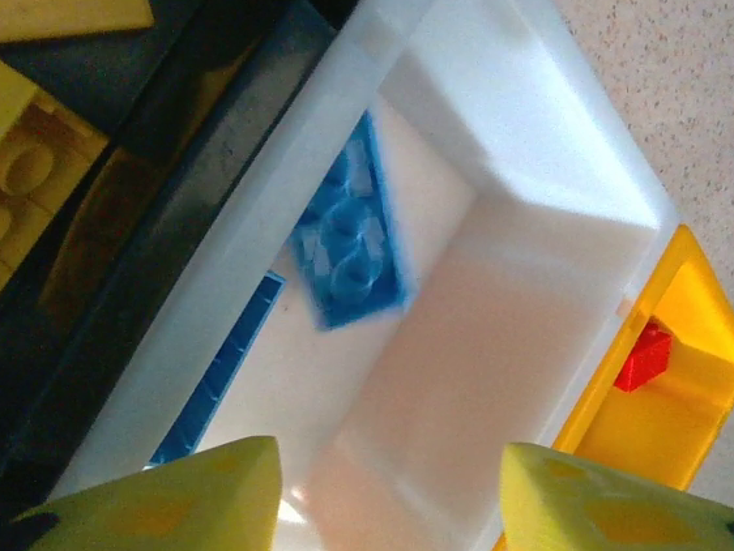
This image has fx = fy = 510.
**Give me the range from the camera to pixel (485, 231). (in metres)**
About 0.201 m

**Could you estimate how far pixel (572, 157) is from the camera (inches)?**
About 5.8 in

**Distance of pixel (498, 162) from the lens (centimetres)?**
About 17.7 cm

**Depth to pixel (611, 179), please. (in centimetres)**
About 14.7 cm

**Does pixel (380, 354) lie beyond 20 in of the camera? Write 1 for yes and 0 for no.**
0

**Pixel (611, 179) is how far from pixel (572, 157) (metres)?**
About 0.013 m

